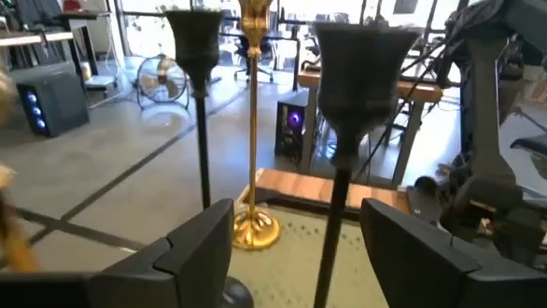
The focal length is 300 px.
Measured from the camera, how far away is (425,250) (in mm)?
68

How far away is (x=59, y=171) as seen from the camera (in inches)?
89.85

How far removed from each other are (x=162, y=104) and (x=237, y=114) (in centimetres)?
100.7

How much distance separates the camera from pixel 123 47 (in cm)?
446.4

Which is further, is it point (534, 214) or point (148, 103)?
point (148, 103)

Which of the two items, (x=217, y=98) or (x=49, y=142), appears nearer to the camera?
(x=49, y=142)

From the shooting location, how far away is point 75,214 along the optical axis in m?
1.830

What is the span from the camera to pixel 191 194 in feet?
6.733

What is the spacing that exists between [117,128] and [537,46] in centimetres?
332.0

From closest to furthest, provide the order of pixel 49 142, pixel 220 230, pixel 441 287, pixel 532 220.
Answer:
1. pixel 441 287
2. pixel 220 230
3. pixel 532 220
4. pixel 49 142

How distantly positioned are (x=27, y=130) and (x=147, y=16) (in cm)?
228.0

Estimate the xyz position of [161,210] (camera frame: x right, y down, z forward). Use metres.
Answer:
(-0.711, 0.358, 1.894)

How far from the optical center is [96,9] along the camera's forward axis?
4010mm

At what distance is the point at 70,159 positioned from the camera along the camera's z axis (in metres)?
2.454

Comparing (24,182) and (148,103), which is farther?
(148,103)

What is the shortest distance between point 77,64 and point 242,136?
84.81 inches

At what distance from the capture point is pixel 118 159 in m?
2.476

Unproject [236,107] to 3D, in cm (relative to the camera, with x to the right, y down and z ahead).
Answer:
(-44.5, -55.4, 366.4)

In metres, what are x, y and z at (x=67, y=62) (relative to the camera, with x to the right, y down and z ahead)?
(-2.143, -0.956, 3.130)

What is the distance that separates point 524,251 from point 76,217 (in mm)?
2105

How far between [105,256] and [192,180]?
2.638ft

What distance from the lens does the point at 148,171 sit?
2.319 meters

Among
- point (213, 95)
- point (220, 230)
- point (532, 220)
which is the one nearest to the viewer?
point (220, 230)
